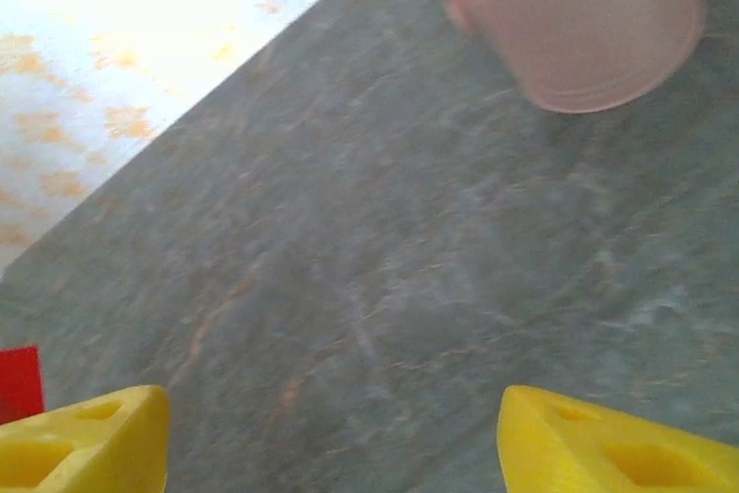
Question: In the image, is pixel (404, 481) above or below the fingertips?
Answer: below

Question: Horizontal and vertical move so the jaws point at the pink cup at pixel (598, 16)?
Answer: 10.9 cm right, then 5.1 cm up

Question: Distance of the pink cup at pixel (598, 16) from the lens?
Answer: ~21.6 cm

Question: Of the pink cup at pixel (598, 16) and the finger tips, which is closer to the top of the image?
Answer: the pink cup at pixel (598, 16)

